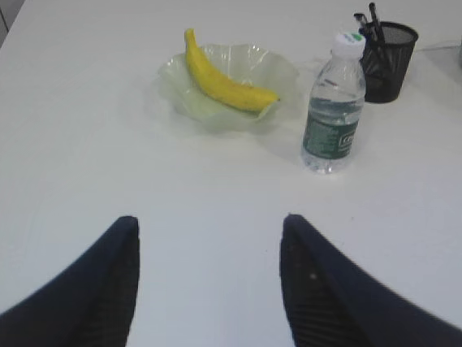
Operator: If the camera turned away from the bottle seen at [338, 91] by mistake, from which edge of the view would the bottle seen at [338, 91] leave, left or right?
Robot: right
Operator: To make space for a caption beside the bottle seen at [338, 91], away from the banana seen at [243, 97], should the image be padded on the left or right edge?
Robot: right
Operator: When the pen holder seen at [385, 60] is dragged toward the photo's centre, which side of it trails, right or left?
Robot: right
